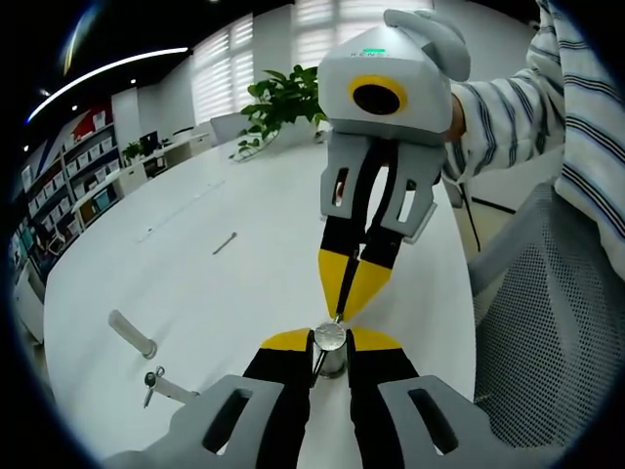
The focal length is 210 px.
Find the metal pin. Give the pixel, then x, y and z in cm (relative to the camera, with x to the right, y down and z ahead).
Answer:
(331, 338), at (0.3, 6.1, 11.6)

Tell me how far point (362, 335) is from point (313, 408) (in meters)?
0.092

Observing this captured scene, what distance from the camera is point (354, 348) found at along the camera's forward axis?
8.7 centimetres

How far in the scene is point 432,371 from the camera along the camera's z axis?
0.454ft

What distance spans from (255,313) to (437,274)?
0.218 metres

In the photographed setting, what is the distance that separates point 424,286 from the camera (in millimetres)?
218

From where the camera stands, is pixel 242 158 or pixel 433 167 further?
pixel 242 158

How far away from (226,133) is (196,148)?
1.808 m

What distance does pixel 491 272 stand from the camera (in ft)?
0.654

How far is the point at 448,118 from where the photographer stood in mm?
84

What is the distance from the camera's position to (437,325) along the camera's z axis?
0.176 m

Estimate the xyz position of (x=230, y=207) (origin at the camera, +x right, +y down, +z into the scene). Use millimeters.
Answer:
(-193, -63, 383)

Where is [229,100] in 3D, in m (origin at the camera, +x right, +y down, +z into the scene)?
(-1.544, -2.218, 2.486)

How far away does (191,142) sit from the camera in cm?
223.6

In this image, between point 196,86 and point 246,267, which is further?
point 196,86

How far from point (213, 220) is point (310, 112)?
57.4 centimetres

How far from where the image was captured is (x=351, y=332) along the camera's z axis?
10.2 centimetres

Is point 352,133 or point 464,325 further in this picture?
point 464,325
